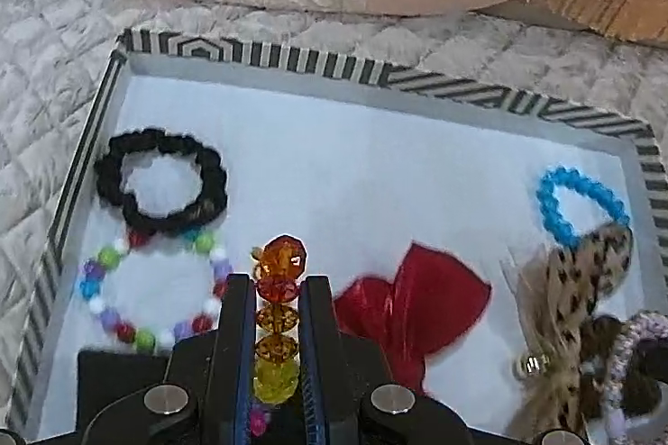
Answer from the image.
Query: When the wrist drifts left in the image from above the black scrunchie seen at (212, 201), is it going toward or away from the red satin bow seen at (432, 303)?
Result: away from
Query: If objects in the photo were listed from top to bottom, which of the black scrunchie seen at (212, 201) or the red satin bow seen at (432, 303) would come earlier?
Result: the black scrunchie
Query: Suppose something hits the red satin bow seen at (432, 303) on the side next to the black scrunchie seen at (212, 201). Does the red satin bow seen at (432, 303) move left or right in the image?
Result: right
